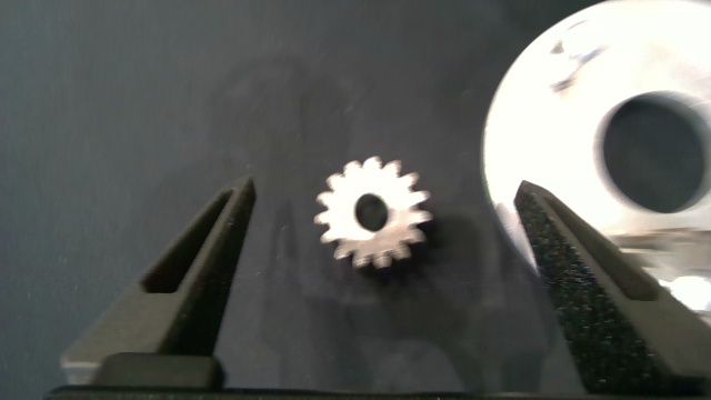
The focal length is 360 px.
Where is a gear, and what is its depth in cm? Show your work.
Location: (379, 246)
Edges: (324, 212), (426, 212)
Size in the image = 426 - 324 = 102 px
Actual size ≈ 4.1 cm
Depth = focal length · actual size / size in the image = 360 · 4.1 / 102 = 14.5 cm
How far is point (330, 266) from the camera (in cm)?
16.0
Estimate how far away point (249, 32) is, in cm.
17.6
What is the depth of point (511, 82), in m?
0.156
